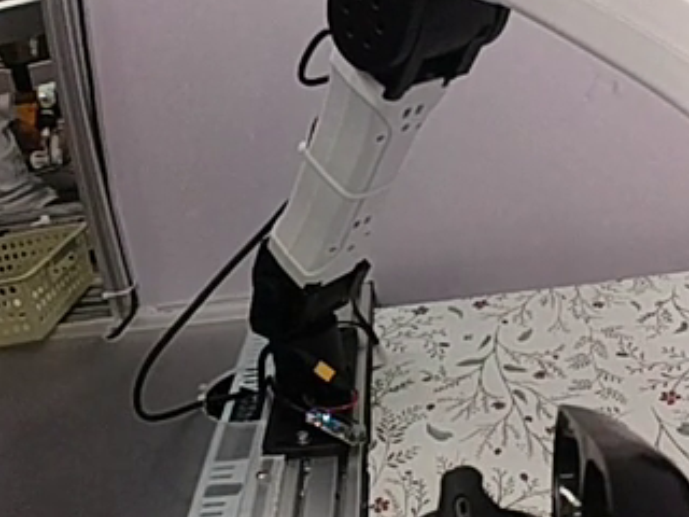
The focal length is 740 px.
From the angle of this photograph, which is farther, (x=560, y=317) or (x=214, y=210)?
(x=214, y=210)

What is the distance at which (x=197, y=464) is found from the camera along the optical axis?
22.51 inches

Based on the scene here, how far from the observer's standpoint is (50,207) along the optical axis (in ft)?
4.391

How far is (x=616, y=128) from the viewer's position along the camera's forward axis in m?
0.761

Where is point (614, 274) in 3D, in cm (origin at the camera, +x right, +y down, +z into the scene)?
(31.7, 1.9, 82.3)

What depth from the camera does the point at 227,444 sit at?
0.592 metres

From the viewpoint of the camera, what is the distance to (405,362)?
0.673 metres

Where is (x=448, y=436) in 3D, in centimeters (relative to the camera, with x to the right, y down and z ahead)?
(8.0, 13.9, 55.9)

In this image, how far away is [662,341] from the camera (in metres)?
0.631

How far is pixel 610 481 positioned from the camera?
8.9cm

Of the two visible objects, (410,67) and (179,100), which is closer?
(410,67)

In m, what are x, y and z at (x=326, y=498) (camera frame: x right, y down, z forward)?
(-0.016, 0.172, 0.510)

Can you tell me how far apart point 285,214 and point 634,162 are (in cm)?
43.9

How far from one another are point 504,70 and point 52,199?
3.457 feet

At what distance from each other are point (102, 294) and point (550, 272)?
20.90 inches

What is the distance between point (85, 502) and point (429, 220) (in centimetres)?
47.3

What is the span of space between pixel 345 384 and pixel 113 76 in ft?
1.408

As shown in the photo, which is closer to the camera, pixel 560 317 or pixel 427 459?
pixel 427 459

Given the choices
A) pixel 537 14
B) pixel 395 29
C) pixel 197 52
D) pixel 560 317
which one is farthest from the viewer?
pixel 197 52

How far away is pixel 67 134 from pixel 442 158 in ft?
1.368

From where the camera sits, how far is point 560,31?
313 mm

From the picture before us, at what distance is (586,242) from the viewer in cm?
81.1

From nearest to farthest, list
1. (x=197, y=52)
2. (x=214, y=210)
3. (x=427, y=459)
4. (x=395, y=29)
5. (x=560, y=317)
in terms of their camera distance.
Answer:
(x=395, y=29), (x=427, y=459), (x=560, y=317), (x=197, y=52), (x=214, y=210)
